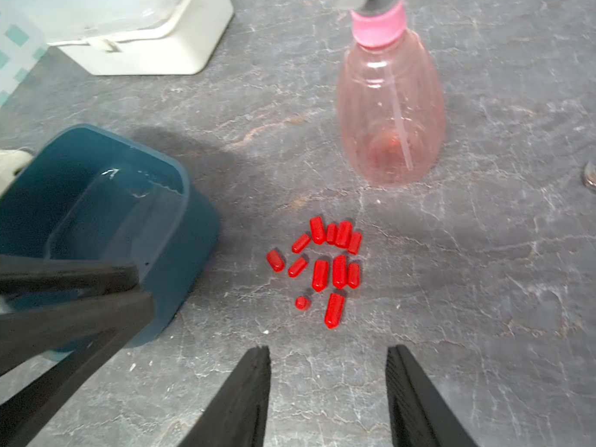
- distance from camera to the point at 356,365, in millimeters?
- 217 millimeters
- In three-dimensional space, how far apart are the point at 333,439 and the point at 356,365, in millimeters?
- 46 millimeters
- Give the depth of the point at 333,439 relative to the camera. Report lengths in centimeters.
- 20.6 centimeters
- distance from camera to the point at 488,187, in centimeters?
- 22.6 centimeters
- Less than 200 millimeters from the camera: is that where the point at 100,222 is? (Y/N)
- N
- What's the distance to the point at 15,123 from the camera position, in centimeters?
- 56.4 centimeters
